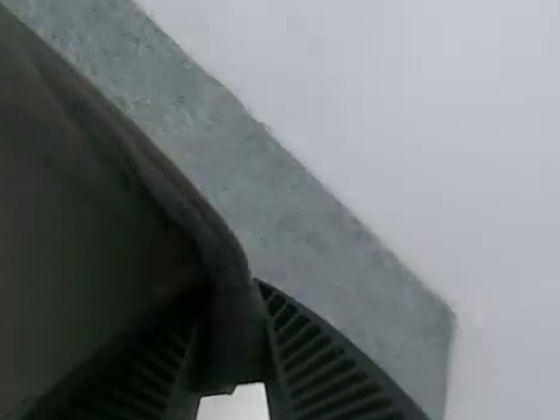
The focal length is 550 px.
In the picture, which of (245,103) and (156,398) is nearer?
(156,398)

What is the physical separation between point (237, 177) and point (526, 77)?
0.255m

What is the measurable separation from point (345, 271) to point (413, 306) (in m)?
0.116

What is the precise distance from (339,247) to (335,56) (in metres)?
0.197

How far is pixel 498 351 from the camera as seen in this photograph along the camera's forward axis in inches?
25.70

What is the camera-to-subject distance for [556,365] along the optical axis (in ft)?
2.021

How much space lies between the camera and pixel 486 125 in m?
0.479

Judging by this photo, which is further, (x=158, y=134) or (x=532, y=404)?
(x=532, y=404)

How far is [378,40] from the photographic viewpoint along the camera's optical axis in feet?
1.482

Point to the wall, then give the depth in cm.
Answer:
[451,34], 42.9 cm

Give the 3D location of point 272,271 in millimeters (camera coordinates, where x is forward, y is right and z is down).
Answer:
(492, -7, 55)

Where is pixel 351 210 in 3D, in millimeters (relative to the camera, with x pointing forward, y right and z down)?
(602, 79, 1)

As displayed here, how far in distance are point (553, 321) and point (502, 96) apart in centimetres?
30.1

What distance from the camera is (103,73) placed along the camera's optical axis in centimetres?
43.2

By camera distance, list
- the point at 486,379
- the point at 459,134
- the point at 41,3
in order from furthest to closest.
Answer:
the point at 486,379
the point at 459,134
the point at 41,3

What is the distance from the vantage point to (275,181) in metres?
0.531

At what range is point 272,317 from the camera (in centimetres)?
11.6

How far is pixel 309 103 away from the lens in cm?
51.9
